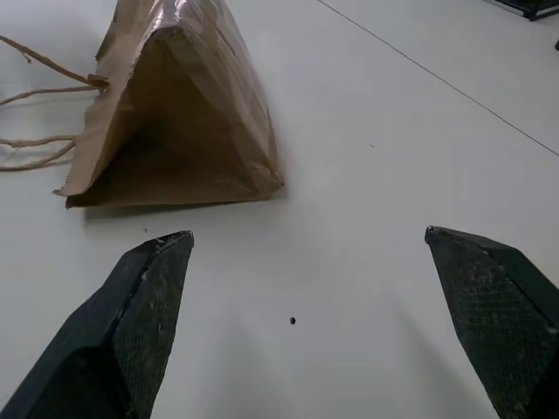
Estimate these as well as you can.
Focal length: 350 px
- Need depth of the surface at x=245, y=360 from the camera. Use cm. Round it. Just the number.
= 14
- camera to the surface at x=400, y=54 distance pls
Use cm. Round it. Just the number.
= 33
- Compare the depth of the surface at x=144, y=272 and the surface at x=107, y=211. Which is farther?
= surface at x=107, y=211
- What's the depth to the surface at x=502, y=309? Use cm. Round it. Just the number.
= 7
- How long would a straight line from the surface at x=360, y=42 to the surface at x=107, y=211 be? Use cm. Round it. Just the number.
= 29
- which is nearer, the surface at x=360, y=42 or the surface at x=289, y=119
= surface at x=289, y=119
